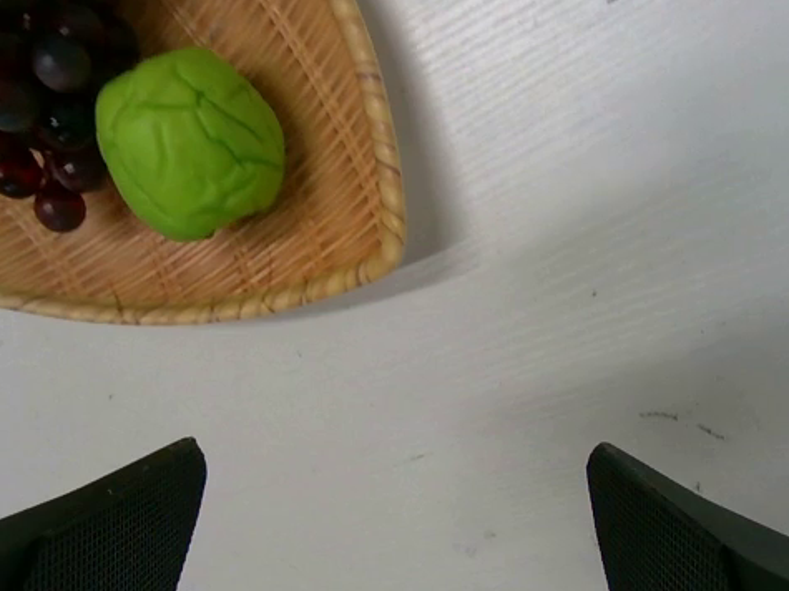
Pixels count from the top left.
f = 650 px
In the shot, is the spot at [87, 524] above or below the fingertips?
Below.
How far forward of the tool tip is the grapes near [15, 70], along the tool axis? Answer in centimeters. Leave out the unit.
15.4
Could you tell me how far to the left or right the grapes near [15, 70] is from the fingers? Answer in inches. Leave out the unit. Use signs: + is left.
5.7
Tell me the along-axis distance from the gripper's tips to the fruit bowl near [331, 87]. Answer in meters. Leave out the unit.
0.171
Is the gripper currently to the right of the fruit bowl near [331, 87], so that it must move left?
Yep.
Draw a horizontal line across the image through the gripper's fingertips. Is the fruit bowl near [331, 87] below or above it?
Above.
